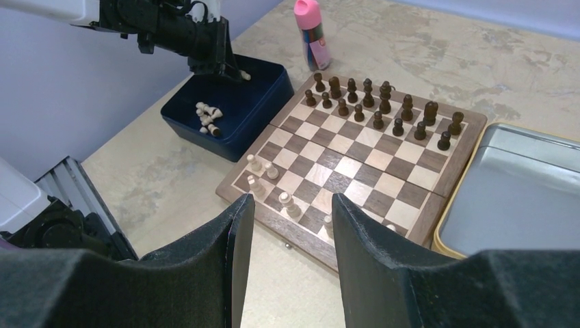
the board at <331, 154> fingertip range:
28.9 centimetres
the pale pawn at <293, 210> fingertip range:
24.1 centimetres
